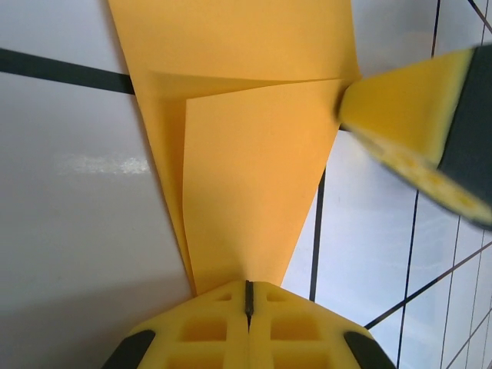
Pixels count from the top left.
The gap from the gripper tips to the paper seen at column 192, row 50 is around 72mm.
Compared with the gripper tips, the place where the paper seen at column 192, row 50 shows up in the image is higher.
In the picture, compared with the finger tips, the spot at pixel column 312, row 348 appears lower.
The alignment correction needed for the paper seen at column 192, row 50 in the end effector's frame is 14mm left and 69mm up.
